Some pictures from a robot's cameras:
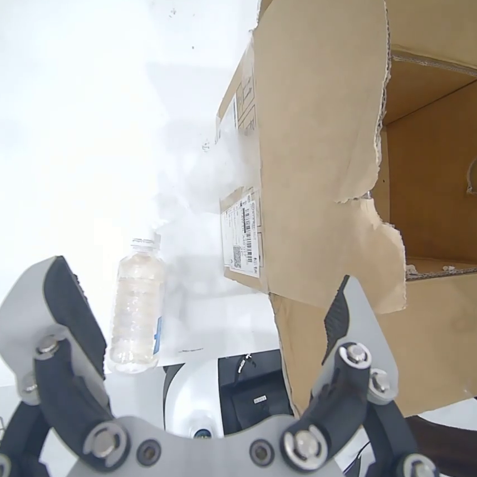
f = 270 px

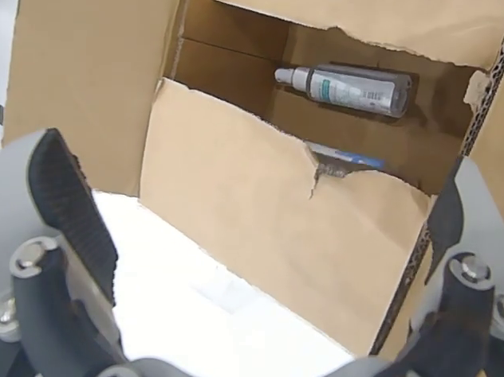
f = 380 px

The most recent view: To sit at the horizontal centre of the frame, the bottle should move left.
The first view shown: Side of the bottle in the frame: left.
